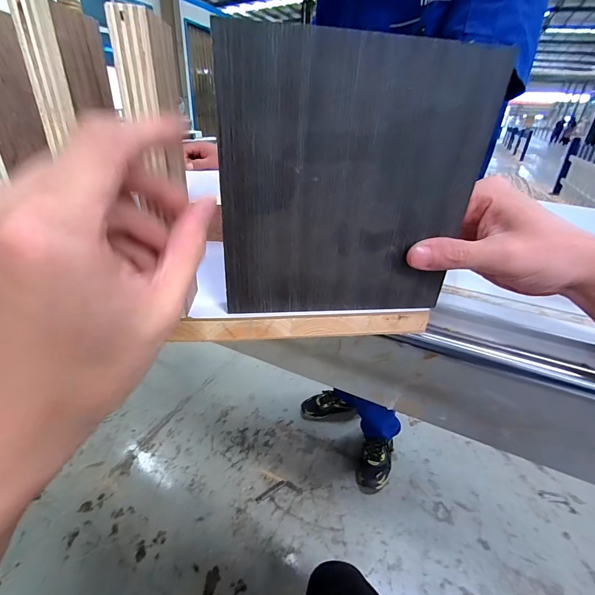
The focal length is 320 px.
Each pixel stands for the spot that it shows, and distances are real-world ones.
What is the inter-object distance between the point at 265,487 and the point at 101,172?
1089 millimetres

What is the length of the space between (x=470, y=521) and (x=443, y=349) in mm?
947

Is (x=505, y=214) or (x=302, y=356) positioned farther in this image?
(x=302, y=356)

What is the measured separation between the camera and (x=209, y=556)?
2.726ft

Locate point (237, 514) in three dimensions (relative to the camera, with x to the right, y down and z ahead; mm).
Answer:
(-170, 621, 918)

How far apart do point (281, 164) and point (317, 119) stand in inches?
1.21

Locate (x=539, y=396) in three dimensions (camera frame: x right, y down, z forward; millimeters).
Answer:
(222, 91, 295)

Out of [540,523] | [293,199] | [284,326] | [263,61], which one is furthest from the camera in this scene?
[540,523]

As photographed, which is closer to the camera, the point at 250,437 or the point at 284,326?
the point at 284,326

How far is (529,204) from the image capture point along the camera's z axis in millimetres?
212

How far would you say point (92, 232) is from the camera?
4.20 inches

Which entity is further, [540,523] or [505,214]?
[540,523]

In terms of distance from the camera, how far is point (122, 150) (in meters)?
0.12

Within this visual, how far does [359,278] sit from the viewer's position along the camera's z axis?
0.758 feet

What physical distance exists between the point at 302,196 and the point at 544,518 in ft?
4.05

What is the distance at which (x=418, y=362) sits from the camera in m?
0.34

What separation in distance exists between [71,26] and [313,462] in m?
1.15

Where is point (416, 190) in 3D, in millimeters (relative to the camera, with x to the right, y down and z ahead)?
(76, -68, 203)

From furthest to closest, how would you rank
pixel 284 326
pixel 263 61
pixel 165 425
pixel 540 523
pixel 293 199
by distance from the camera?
pixel 165 425 > pixel 540 523 > pixel 284 326 > pixel 293 199 > pixel 263 61

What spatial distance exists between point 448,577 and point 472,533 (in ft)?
0.49

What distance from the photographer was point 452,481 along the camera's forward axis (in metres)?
1.02

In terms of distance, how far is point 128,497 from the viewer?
3.156 ft

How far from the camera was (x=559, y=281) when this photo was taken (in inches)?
8.39
